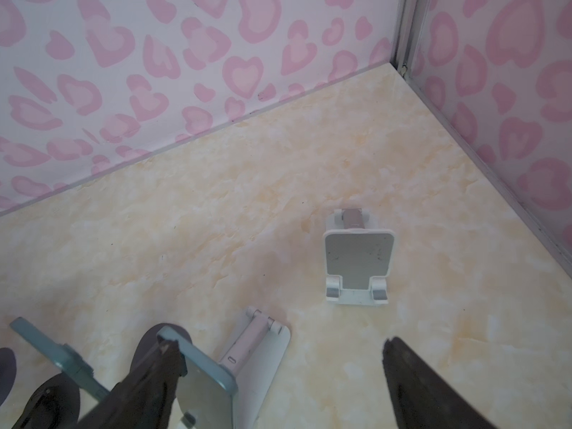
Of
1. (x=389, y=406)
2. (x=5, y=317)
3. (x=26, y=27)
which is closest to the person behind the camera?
(x=389, y=406)

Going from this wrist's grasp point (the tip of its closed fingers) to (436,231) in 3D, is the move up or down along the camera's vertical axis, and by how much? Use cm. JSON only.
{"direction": "up", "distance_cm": 3.1}

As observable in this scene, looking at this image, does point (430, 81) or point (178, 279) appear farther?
point (430, 81)

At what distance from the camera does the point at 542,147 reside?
0.30 m

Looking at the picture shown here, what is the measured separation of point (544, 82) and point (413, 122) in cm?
13.7

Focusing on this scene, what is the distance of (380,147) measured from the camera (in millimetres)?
372

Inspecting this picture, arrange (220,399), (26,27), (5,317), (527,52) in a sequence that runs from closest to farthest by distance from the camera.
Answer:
(220,399)
(527,52)
(26,27)
(5,317)

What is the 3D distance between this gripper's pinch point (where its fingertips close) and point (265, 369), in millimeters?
202

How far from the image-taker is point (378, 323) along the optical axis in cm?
26.9

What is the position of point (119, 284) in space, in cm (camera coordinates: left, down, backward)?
(25.2, 9.9, -35.4)

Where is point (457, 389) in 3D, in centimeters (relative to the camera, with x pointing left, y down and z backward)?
(-16.3, 15.6, -23.3)

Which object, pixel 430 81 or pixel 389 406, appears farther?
pixel 430 81

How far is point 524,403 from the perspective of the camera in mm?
220

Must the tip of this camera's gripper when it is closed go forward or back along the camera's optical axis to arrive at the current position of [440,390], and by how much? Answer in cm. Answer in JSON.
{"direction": "back", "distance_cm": 2.7}

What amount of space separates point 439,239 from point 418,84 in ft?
1.08

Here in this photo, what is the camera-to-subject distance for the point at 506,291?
261 millimetres

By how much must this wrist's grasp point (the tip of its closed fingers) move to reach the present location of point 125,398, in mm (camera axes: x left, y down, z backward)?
(41, -3, 29)

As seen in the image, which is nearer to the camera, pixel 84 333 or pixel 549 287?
pixel 549 287

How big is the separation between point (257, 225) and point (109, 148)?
360mm

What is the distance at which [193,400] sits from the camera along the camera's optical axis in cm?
19.5

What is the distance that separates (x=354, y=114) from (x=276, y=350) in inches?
14.10

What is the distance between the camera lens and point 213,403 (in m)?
0.17

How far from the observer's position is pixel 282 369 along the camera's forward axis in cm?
26.6

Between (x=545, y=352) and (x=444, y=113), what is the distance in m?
0.36

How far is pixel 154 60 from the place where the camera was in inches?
14.79

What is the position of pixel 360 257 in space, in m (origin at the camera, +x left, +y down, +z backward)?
(-0.072, 0.040, -0.237)

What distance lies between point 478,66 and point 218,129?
0.42m
